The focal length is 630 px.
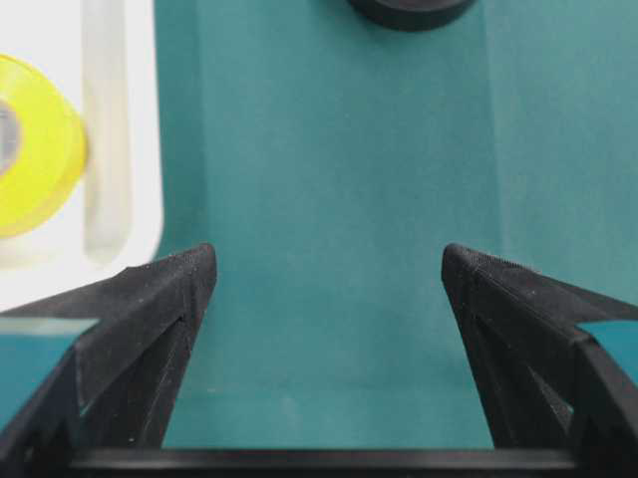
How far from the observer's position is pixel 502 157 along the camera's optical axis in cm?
26.9

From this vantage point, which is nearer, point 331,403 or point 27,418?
point 27,418

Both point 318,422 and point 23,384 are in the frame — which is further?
point 318,422

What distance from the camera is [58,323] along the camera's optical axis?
0.335 feet

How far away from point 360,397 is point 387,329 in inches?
1.16

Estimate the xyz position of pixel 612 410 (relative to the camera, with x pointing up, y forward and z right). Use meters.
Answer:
(-0.022, 0.080, 0.039)

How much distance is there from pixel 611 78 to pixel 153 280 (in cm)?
23.1

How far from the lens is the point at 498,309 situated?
0.399ft

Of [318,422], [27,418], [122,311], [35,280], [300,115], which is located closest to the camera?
[27,418]

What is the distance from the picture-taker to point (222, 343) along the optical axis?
256 millimetres

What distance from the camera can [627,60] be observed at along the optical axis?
0.275 meters

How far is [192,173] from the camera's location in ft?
0.878

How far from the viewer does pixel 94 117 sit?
0.271 m

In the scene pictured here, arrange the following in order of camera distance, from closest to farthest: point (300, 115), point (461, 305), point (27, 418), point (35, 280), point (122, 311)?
point (27, 418)
point (122, 311)
point (461, 305)
point (35, 280)
point (300, 115)

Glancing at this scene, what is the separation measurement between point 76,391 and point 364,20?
228mm

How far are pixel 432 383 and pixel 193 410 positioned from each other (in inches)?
3.76

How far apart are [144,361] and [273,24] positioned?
0.615ft

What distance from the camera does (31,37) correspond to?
276 mm

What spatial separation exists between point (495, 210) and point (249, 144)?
0.107 metres

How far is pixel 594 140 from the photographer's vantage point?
0.270m

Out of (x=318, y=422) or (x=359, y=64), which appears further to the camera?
(x=359, y=64)

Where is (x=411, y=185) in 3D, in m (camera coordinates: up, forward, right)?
(0.021, 0.267, 0.043)

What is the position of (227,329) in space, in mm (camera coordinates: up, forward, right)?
(-38, 257, -33)
